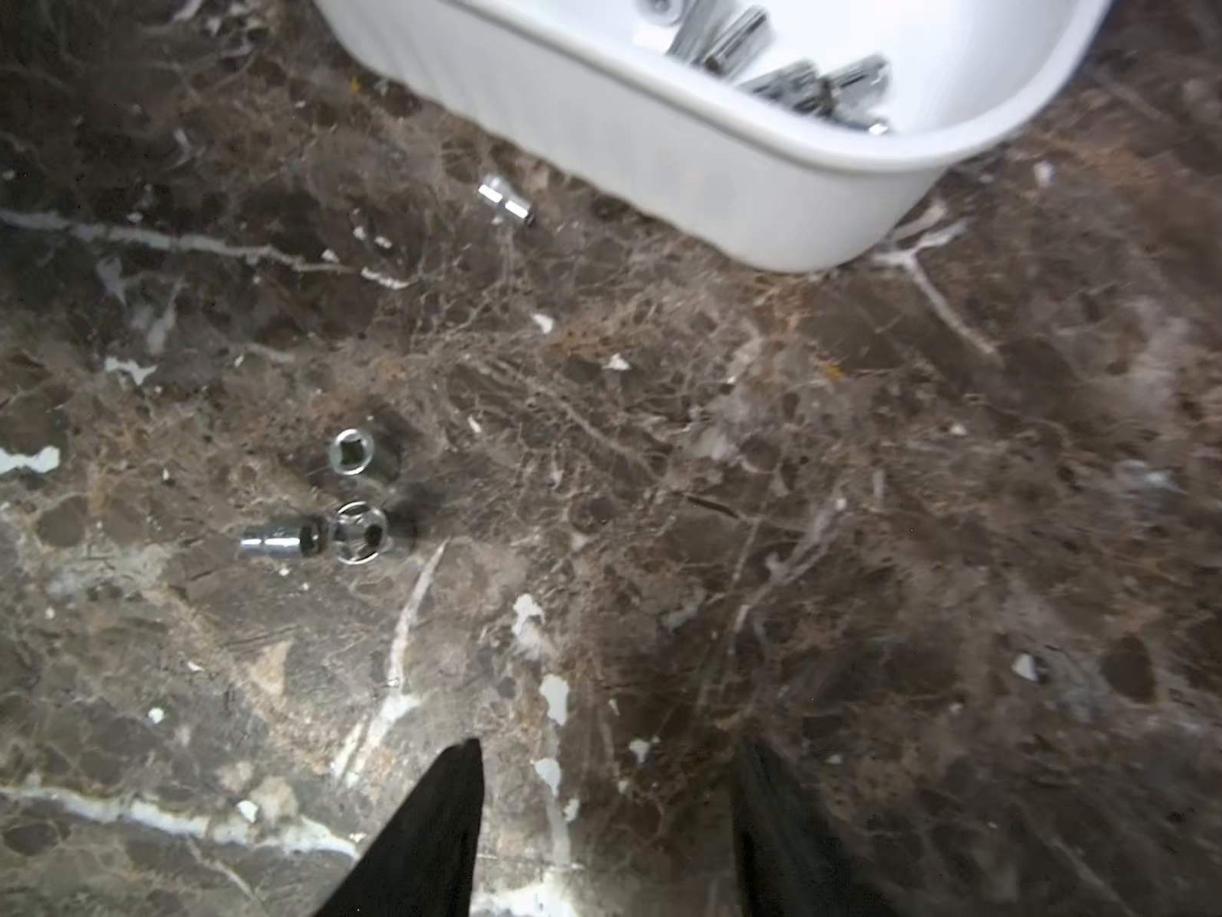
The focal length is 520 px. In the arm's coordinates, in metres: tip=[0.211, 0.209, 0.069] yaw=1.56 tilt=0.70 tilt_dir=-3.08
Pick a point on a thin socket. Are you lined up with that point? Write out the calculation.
Thin socket: at (741, 40)
Where the gripper would land if lowered vertically: (614, 703)
Gap right in the image ≈ 0.045 m
Gap up in the image ≈ 0.207 m
Image right, in the arm's axes = (cos(yaw), sin(yaw)) = (cos(1.56), sin(1.56)) = (0.011, 1.000)
Image up, in the arm's axes = (-sin(yaw), cos(yaw)) = (-1.000, 0.011)
Move = gap right * image right + gap up * image up = 0.045 * (0.011, 1.000) + 0.207 * (-1.000, 0.011) = (-0.207, 0.047) m
New position = tip + move = (0.211, 0.209) + (-0.207, 0.047) = (0.004, 0.256) m
Length of the move = sqrt((-0.207)^2 + 0.047^2) = 0.212 m
Lined up (within 0.02 m)? 0.212 >= 0.02, so no
